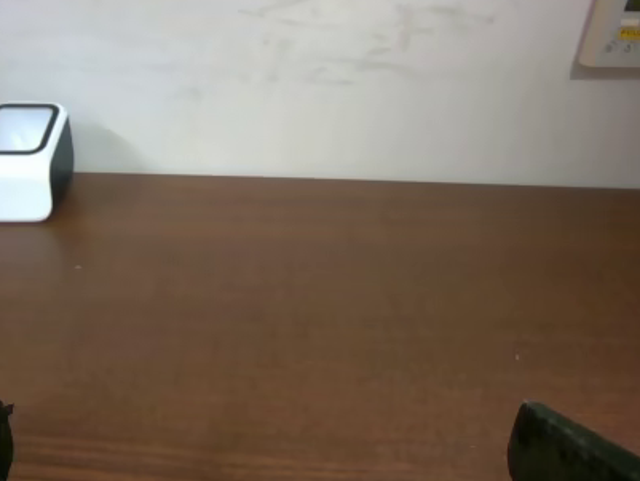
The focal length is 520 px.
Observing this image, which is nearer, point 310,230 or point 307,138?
point 310,230

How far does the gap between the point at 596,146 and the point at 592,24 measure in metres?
0.144

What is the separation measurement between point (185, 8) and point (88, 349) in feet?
1.216

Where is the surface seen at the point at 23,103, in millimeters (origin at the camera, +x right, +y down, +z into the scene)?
(-344, -159, 561)

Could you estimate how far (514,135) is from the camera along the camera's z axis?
0.633 m

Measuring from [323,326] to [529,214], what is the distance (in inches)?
12.31

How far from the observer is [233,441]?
29.1cm

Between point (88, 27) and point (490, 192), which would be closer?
point (88, 27)

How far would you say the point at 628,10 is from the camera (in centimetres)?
56.5

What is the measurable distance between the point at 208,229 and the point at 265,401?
0.751 ft

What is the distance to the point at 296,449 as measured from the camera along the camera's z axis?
0.956 feet

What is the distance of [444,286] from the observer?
1.478 feet

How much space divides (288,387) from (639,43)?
0.531 meters

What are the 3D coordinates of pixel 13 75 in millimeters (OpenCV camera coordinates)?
(-347, -187, 546)

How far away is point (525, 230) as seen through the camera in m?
0.554

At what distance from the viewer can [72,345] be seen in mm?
343

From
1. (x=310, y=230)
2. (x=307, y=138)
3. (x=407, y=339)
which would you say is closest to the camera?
(x=407, y=339)

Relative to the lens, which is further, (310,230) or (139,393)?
(310,230)

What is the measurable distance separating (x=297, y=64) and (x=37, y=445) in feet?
1.469

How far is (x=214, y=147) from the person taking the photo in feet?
2.002

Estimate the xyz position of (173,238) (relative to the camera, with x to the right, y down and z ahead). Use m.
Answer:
(-0.141, -0.001, 0.483)

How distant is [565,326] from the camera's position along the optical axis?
0.416m

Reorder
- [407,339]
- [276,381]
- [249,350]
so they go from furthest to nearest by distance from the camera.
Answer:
[407,339] > [249,350] > [276,381]
